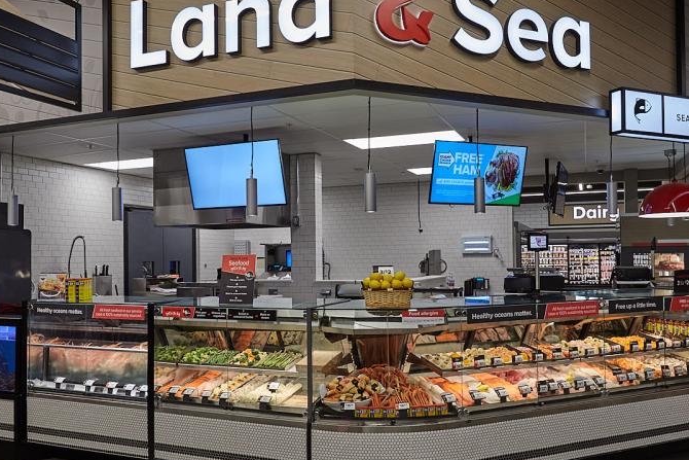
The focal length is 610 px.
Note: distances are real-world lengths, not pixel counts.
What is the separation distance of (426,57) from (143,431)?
3654 millimetres

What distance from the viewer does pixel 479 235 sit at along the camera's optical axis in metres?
11.1

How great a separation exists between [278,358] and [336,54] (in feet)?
7.89

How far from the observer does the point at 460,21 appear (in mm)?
5295

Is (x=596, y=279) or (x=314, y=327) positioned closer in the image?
(x=314, y=327)

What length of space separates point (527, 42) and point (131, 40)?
3624 millimetres

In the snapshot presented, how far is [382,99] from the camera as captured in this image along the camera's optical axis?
18.2 feet

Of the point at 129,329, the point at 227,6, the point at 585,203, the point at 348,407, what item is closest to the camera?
the point at 348,407

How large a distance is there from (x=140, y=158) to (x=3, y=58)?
411cm

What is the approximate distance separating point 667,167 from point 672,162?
6.22 feet

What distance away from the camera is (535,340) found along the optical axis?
458cm

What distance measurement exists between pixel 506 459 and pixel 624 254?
7771 millimetres

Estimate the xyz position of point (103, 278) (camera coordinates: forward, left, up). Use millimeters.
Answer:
(7844, 3140, -632)

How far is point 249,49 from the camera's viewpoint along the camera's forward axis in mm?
5206

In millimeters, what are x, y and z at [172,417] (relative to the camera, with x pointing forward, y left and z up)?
(4132, 1193, -1296)

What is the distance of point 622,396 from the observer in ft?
14.3

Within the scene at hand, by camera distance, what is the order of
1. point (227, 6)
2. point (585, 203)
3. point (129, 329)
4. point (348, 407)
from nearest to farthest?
point (348, 407) → point (129, 329) → point (227, 6) → point (585, 203)

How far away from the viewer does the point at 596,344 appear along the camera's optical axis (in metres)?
4.69

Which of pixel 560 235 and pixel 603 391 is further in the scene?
pixel 560 235

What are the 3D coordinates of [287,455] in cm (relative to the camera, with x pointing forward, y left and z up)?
(377, 36, -142)

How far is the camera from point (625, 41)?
621 centimetres

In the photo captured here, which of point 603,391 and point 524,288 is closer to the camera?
point 603,391

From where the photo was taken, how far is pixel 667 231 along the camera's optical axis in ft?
35.2
